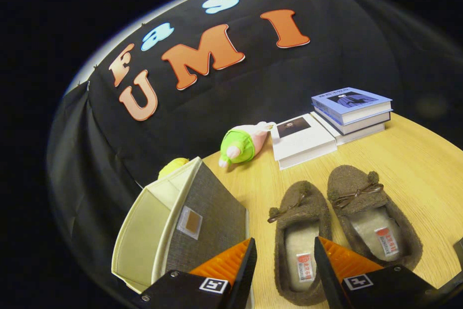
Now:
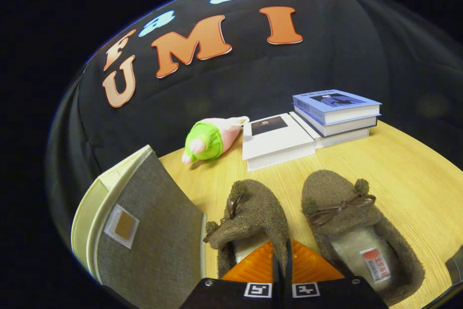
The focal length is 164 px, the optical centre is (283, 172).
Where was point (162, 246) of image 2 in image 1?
[218, 236]
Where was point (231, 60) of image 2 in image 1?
[246, 67]
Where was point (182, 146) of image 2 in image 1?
[214, 151]
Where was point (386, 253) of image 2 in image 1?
[395, 231]
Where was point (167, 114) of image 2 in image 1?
[195, 123]
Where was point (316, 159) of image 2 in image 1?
[338, 155]
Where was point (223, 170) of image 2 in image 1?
[258, 171]
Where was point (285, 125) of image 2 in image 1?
[308, 125]
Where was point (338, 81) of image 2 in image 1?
[350, 78]
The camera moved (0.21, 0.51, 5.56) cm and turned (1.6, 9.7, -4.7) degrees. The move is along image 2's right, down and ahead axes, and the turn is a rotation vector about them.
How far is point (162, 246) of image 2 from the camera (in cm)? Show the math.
Same point in image 1: (218, 236)
Lens distortion: too large to triangulate
Estimated depth ≈ 12.6 cm
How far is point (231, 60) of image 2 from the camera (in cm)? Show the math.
Same point in image 1: (246, 67)
Lens distortion: too large to triangulate
Estimated depth ≈ 50.4 cm
